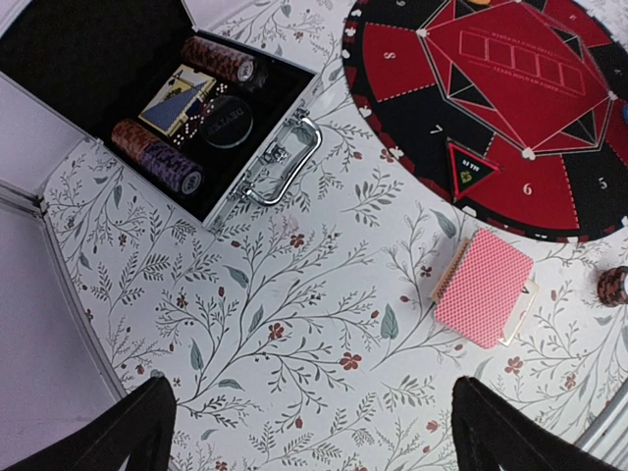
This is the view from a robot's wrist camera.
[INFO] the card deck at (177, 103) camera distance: 36.0 cm
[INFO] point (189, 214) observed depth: 31.0 cm
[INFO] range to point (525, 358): 26.6 cm
